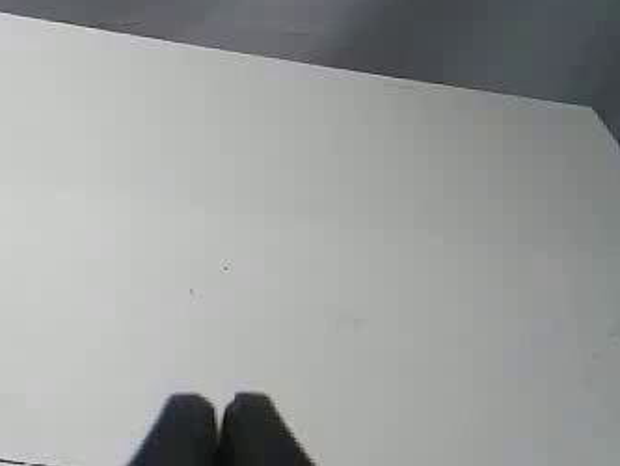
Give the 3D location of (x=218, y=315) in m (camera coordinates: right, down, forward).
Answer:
(-0.041, 0.037, 0.411)

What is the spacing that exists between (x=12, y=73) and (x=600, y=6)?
1.998ft

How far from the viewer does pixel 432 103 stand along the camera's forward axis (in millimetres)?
665

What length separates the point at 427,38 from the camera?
3.106ft

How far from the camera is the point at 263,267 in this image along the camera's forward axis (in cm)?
45.1

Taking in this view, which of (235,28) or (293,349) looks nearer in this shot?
(293,349)

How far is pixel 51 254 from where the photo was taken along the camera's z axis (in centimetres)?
42.0

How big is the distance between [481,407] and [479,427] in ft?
0.04

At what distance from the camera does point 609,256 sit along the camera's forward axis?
1.751 ft

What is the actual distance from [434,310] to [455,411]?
0.07 meters

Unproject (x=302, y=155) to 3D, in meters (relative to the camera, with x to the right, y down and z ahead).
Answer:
(-0.005, -0.047, 0.557)

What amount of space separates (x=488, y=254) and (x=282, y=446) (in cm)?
42.0

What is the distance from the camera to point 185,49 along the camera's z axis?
0.65 meters

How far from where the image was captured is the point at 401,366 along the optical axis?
0.41 meters

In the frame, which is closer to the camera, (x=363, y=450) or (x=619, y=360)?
(x=363, y=450)

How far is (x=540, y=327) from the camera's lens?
46.1 centimetres

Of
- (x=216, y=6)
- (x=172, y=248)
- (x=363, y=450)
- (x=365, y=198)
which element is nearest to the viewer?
(x=363, y=450)

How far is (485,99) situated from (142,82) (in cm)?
25.2

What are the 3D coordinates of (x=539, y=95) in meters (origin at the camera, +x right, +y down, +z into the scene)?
(0.234, -0.141, 0.990)

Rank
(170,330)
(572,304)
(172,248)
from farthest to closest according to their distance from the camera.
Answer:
(572,304), (172,248), (170,330)

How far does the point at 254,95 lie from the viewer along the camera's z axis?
2.010 ft

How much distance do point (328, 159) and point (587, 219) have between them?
0.509 feet

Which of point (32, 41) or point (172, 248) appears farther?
point (32, 41)
